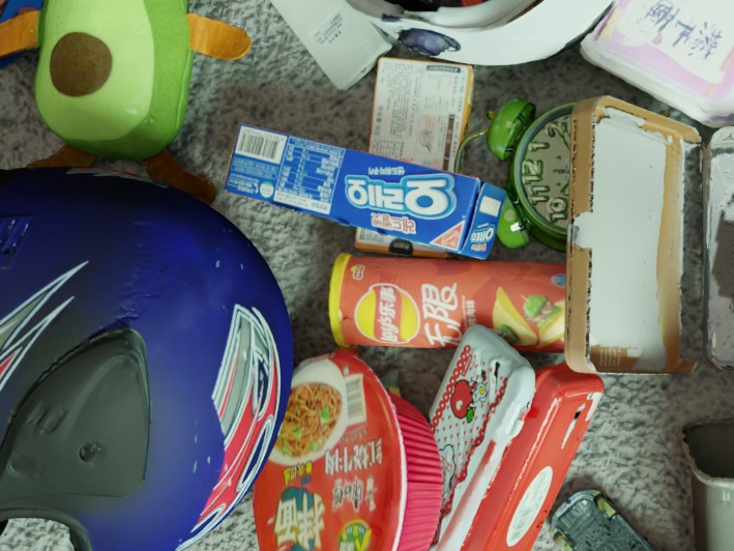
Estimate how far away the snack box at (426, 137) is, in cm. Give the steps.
Edge pixels: (428, 60), (403, 254)
Actual span parallel to the image plane ≈ 15.4 cm
Span in pixels = √((428 - 403)² + (254 - 60)²) = 196 px
Focal length ≈ 950 px
Distance from the camera = focal length × actual span / span in pixels = 950 × 15.4 / 196 = 74.6 cm
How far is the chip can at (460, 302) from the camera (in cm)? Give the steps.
Edge pixels: (327, 300), (564, 308)
Actual span parallel to the image plane ≈ 17.8 cm
Span in pixels = √((564 - 327)² + (308 - 300)²) = 237 px
Distance from the camera = focal length × actual span / span in pixels = 950 × 17.8 / 237 = 71.4 cm
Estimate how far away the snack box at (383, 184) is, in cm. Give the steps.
Edge pixels: (230, 157), (497, 223)
Actual span parallel to the image plane ≈ 20.3 cm
Span in pixels = √((497 - 230)² + (223 - 157)²) = 275 px
Distance from the camera = focal length × actual span / span in pixels = 950 × 20.3 / 275 = 70.1 cm
